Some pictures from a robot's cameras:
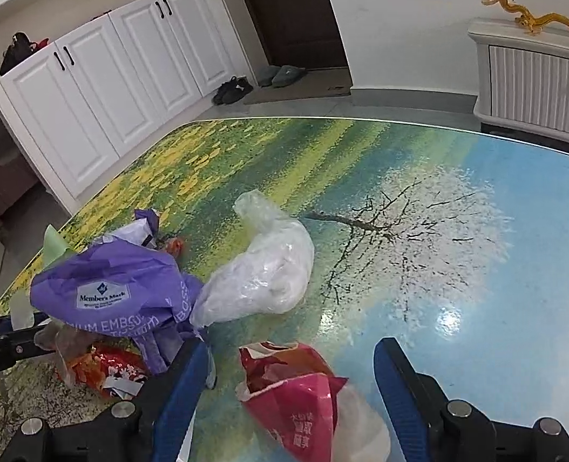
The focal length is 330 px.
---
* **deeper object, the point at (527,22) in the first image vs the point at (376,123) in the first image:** The point at (527,22) in the first image
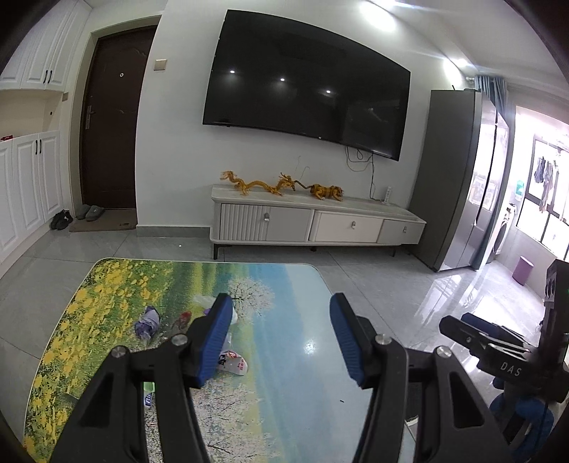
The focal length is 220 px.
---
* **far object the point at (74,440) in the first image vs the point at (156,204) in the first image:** The point at (156,204) in the first image
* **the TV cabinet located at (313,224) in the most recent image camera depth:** 143.4 cm
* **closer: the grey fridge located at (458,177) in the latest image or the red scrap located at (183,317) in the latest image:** The red scrap
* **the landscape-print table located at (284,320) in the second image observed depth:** 38.8 cm
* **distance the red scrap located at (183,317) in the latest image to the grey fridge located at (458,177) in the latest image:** 208.0 cm
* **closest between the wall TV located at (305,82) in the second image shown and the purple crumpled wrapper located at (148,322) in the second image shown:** The purple crumpled wrapper
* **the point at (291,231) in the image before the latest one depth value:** 16.4 cm
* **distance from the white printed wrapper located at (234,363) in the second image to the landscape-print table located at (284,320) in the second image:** 13.8 cm
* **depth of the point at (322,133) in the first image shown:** 29.5 cm
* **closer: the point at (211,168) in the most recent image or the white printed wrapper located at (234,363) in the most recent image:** The white printed wrapper located at (234,363) in the most recent image
